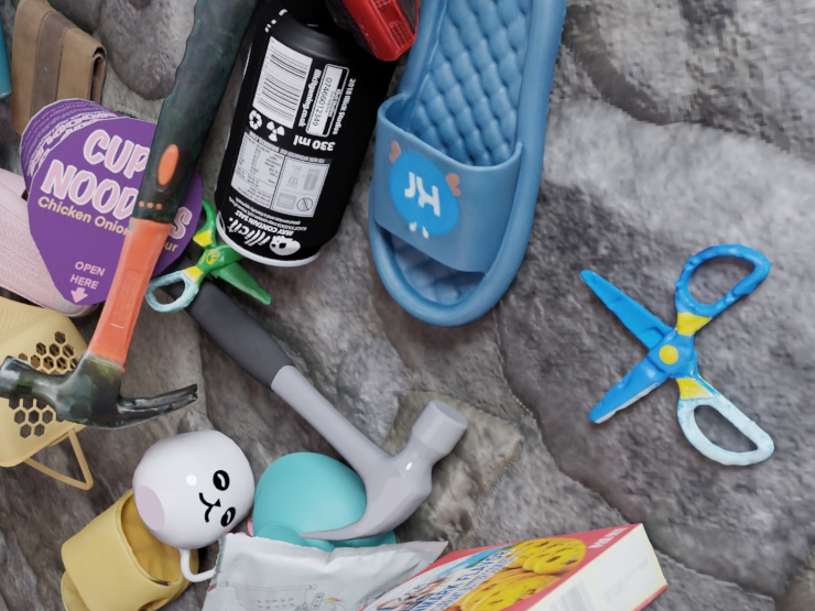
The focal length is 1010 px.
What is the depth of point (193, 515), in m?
0.755
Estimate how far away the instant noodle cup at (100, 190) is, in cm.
73.2
